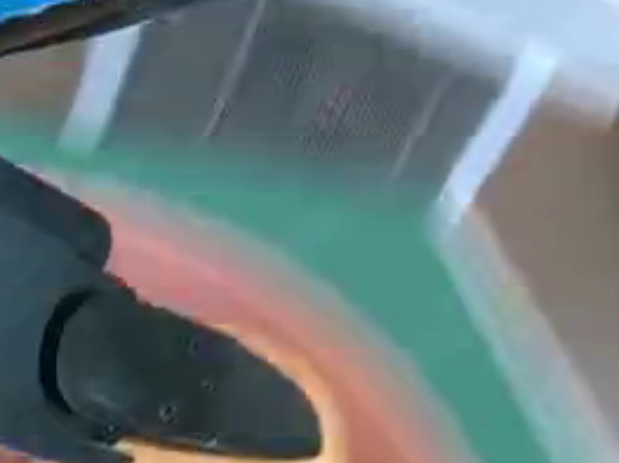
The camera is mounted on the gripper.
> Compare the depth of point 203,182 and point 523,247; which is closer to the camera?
point 203,182
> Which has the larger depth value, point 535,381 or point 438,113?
point 438,113
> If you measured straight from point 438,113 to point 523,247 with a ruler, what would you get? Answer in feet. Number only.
2.8
